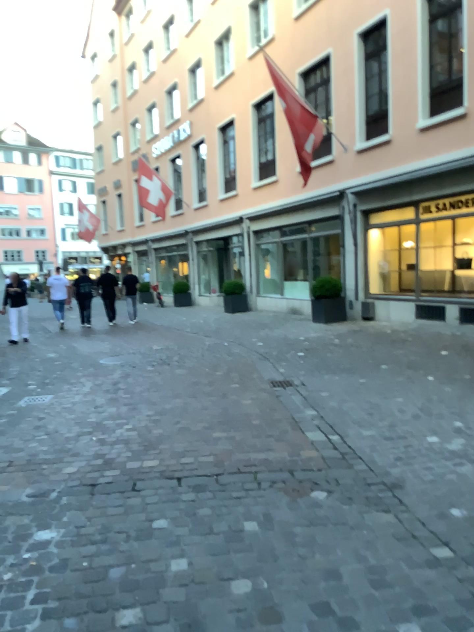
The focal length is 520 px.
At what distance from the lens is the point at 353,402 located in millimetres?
4867

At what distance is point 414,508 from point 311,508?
22.3 inches

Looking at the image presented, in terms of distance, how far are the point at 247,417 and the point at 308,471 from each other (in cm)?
128

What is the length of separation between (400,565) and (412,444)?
161 centimetres

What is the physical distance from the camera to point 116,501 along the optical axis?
3.01 m

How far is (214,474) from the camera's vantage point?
3.39 metres

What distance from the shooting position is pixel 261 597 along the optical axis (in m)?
2.09

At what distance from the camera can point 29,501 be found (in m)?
3.12

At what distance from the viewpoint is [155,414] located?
4816 millimetres

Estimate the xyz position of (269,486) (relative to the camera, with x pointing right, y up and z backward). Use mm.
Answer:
(204, -1089, -3182)

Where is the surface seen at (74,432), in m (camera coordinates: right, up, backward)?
(-1.39, -1.06, -4.45)

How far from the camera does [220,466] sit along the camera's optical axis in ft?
11.5

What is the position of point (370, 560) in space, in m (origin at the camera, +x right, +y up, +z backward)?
(0.61, -1.14, -2.35)

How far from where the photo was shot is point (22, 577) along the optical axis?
2.27 meters

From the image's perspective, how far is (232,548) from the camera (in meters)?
2.45
